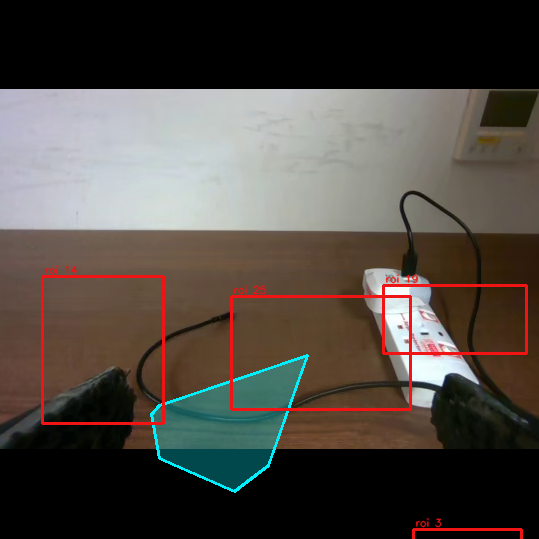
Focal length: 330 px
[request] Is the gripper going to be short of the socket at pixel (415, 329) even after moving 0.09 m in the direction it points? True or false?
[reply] True
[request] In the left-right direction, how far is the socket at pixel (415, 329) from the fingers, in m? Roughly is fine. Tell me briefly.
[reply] 0.13 m to the right or so.
